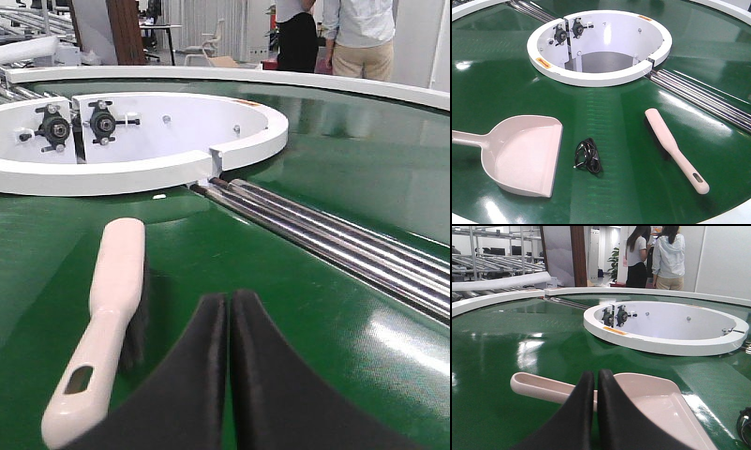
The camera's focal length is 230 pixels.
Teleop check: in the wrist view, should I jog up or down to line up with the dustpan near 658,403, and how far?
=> 203 mm down
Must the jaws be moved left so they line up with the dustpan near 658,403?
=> no
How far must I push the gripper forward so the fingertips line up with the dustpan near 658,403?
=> ~227 mm
